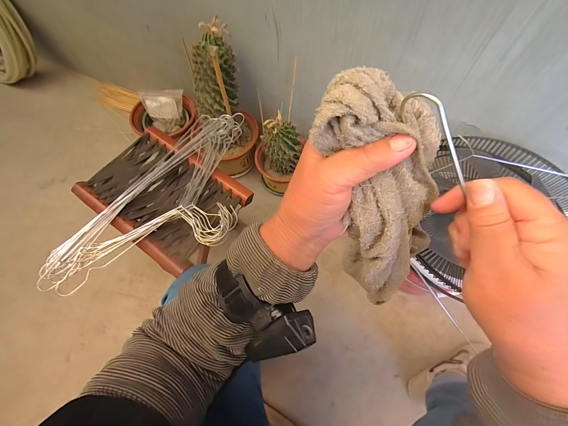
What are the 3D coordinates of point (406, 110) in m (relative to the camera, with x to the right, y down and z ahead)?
(0.080, -0.067, 0.168)

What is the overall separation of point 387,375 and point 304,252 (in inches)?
25.09

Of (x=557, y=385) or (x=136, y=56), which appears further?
(x=136, y=56)

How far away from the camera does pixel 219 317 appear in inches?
8.92

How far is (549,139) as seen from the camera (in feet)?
1.653

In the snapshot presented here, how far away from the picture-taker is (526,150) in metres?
0.524

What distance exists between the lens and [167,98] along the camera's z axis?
913 mm

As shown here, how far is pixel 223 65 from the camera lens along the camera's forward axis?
2.126ft

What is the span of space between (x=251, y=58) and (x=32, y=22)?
4.655 ft

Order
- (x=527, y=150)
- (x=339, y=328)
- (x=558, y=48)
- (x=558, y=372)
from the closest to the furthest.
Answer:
(x=558, y=372)
(x=558, y=48)
(x=527, y=150)
(x=339, y=328)

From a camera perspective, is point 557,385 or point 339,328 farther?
point 339,328

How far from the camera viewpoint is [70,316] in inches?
29.29

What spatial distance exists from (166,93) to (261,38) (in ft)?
1.479

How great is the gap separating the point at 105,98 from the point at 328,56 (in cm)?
128.8

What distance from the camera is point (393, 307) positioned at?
0.721m

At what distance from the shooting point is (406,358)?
0.666 meters

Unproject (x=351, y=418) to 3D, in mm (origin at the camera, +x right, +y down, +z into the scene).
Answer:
(167, 504, 627)

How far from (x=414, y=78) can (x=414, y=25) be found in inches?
3.95

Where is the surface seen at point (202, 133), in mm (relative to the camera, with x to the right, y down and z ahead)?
(-183, -178, 571)

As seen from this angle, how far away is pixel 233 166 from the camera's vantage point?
83.9 cm

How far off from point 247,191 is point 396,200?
0.381 meters

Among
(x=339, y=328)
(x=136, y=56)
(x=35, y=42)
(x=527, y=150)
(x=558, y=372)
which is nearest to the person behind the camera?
(x=558, y=372)

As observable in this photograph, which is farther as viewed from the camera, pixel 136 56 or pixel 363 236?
pixel 136 56
